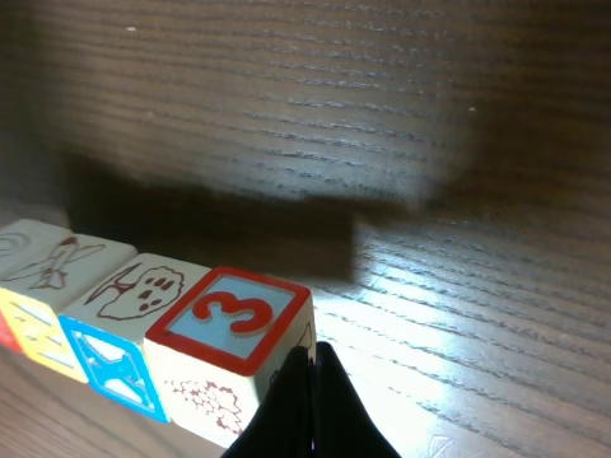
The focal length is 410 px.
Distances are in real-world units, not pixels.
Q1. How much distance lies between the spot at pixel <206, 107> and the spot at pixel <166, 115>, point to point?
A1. 1.6 cm

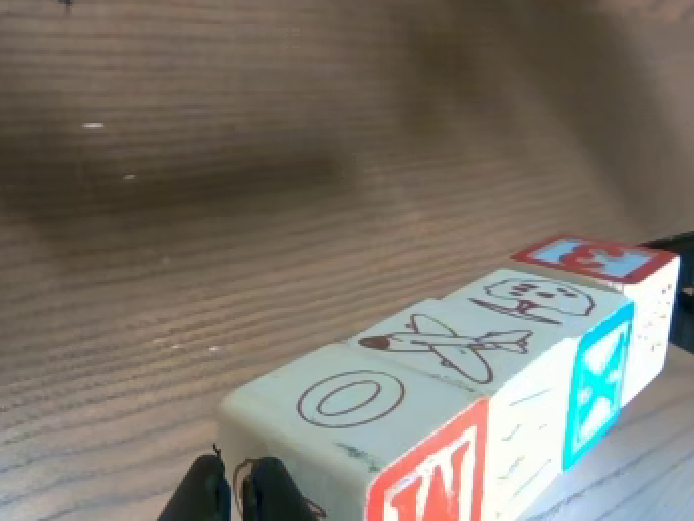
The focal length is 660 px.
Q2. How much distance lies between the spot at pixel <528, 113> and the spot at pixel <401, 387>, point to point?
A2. 26.6 cm

